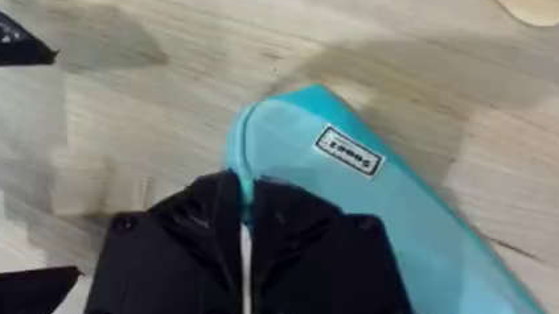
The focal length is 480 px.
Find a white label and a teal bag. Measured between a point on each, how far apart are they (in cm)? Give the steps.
White label: pixel (335, 144), depth: about 23.2 cm
Teal bag: pixel (303, 141), depth: about 23.5 cm
Offset across the image: about 1.5 cm
Depth offset = 23.5 - 23.2 = 0.3 cm
Distance = sqrt(offset across the image^2 + depth offset^2) = sqrt(1.5^2 + 0.3^2) = 1.5 cm
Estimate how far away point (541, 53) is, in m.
0.260
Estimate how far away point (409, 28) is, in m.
0.275
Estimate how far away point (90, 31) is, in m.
0.322
